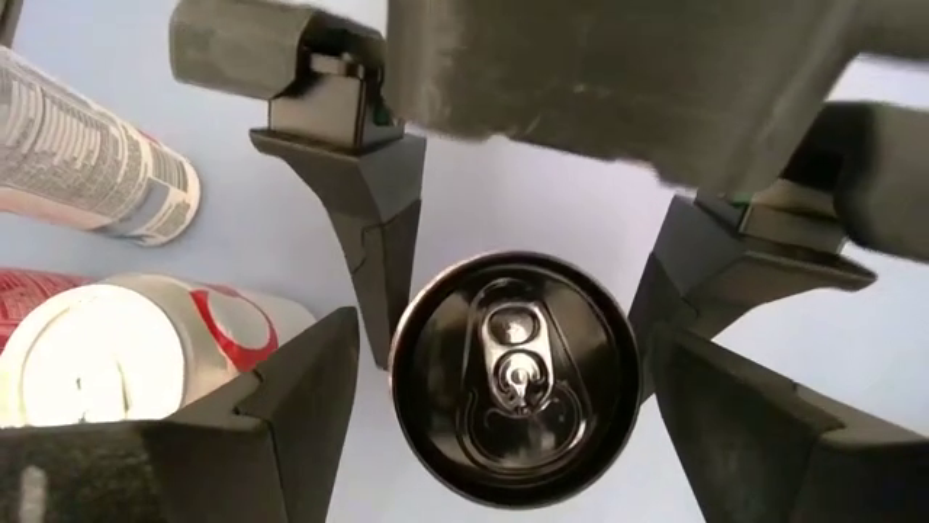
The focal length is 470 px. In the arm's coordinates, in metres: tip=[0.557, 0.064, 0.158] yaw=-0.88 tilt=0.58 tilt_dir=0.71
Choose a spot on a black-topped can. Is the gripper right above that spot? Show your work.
Black-topped can: at (514, 369)
Spot straight below the gripper: (509, 351)
Error right in the picture ≈ 0.002 m
Error up in the picture ≈ -0.005 m
Picture right, in the arm's axes = (cos(yaw), sin(yaw)) = (cos(-0.88), sin(-0.88)) = (0.637, -0.771)
Picture up, in the arm's axes = (-sin(yaw), cos(yaw)) = (0.771, 0.637)
Move = error right × picture right + error up × picture up = 0.002 × (0.637, -0.771) + (-0.005) × (0.771, 0.637) = (-0.003, -0.005) m
New position = tip + move = (0.557, 0.064) + (-0.003, -0.005) = (0.554, 0.059) m
Length of the move = √((-0.003)² + (-0.005)²) = 0.006 m
Lined up (within 0.02 m)? 0.006 < 0.02, so yes
